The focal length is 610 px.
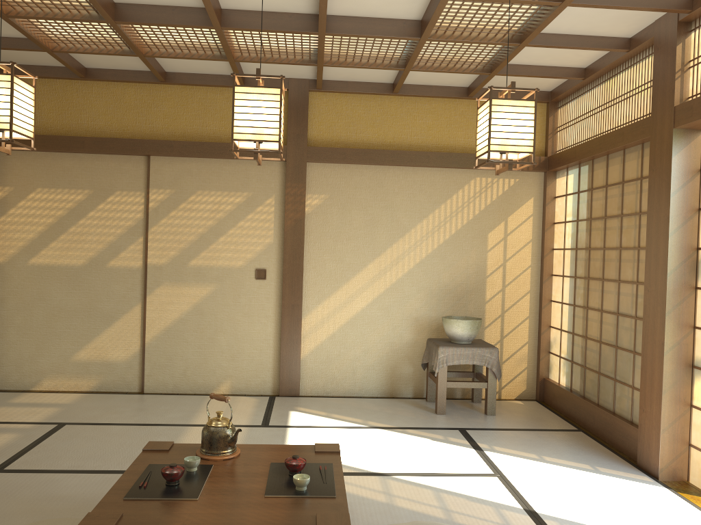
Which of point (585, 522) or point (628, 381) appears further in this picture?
point (628, 381)

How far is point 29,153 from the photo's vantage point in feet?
18.5

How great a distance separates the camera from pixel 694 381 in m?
3.84

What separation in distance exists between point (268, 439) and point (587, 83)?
12.9 feet

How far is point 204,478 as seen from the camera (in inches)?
106

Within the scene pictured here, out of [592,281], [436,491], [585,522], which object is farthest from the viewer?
[592,281]

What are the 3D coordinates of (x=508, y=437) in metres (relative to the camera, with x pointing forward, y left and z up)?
(4.65, -1.21, -1.34)

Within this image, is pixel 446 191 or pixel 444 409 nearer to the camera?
pixel 444 409

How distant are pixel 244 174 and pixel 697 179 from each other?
3.73 meters

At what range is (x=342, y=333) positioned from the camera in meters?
5.82

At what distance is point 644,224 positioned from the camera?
4275mm

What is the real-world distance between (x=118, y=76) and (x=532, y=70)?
3688 millimetres

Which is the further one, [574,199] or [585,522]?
[574,199]

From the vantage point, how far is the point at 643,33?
4207mm

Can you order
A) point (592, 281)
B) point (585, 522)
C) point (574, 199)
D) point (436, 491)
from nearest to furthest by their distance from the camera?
point (585, 522) < point (436, 491) < point (592, 281) < point (574, 199)

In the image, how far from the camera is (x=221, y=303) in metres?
5.75

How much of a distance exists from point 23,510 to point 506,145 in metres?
3.01

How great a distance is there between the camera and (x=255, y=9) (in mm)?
4180

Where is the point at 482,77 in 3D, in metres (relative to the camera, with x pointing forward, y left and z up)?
(5.30, -1.15, 1.62)

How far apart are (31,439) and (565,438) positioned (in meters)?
3.89

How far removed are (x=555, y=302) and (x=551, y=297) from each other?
117 mm

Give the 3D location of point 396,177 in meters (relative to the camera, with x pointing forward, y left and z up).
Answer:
(5.83, -0.44, 0.82)

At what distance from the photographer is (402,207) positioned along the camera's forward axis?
230 inches
